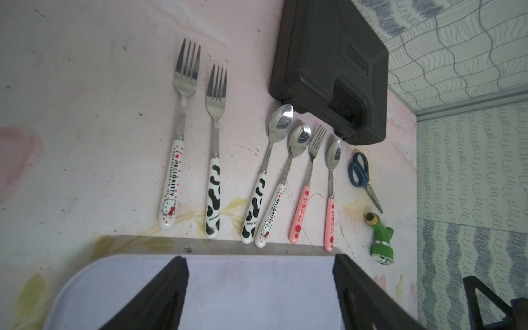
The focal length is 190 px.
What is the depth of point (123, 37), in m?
0.18
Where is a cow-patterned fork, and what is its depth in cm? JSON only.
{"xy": [215, 99], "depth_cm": 22.5}
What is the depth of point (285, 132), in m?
0.27
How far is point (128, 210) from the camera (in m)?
0.17
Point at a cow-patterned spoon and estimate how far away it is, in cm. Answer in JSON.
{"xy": [279, 124], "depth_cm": 26.2}
